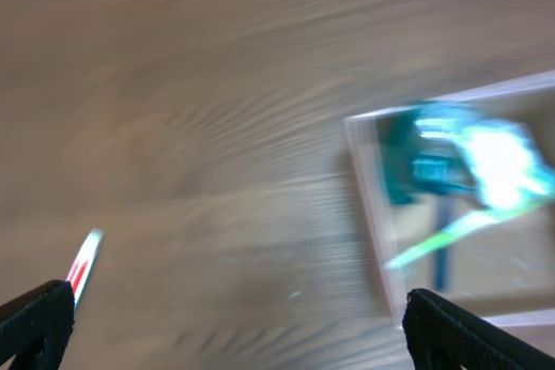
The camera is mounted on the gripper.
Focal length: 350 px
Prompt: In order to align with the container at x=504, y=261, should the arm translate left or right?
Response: Right

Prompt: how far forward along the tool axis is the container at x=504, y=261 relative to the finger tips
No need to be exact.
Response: 21 centimetres

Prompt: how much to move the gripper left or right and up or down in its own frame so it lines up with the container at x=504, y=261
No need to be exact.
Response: Right 28 centimetres and down 16 centimetres

